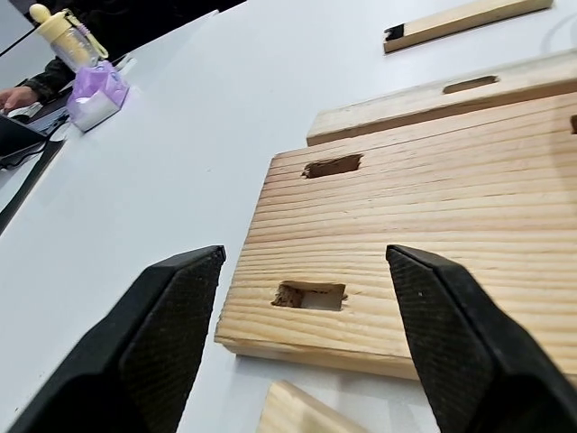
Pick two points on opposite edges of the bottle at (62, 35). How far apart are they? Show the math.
True size ≈ 8.0 cm
Endpoints: (51, 46), (78, 22)
Size in the image = √((78 - 51)² + (46 - 22)²) = 36 px
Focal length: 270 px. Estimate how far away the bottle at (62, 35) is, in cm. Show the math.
Distance = focal length × true size / size in the image = 270 × 8.0 / 36 = 60.0 cm
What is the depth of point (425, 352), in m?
0.072
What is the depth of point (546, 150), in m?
0.133
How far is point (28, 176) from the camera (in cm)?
53.4
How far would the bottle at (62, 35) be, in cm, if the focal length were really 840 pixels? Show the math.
Distance = focal length × true size / size in the image = 840 × 8.0 / 36 = 186.7 cm
